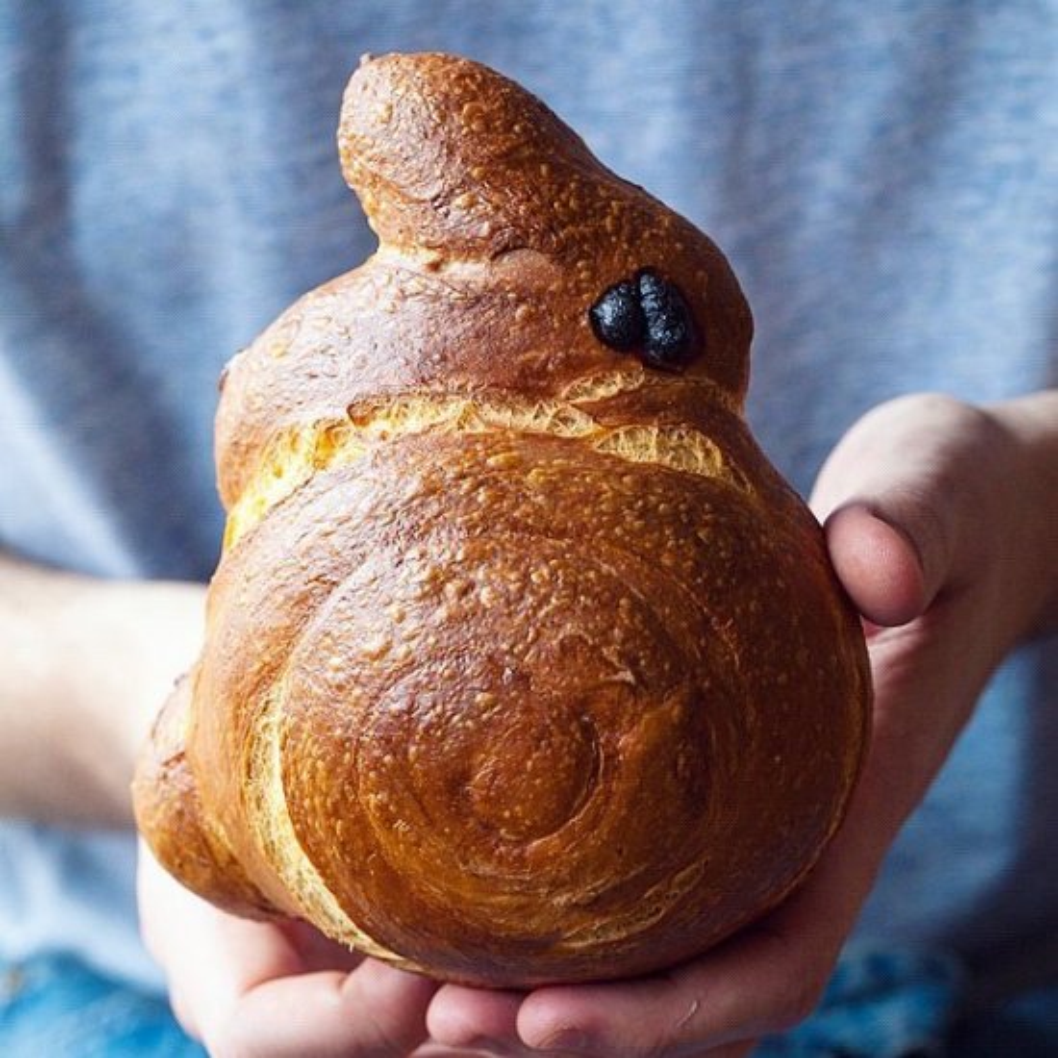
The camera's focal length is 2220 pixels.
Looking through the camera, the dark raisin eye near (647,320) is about 40.8 centimetres away.
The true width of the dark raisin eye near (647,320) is 2.0 centimetres.
